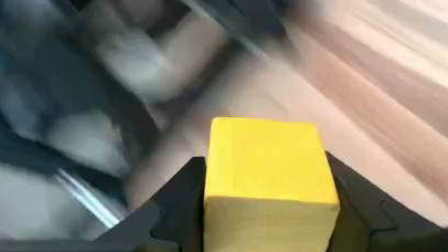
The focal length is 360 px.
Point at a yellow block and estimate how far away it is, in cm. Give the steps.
Position in the image: (269, 193)
Edges: (205, 193), (339, 204)
Size in pixels = √((339 - 205)² + (204 - 193)²) = 134 px
Real size ≈ 2.9 cm
Distance = focal length · real size / size in pixels = 360 · 2.9 / 134 = 7.8 cm
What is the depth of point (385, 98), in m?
0.364
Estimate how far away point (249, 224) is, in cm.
8.0
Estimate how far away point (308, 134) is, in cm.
9.7
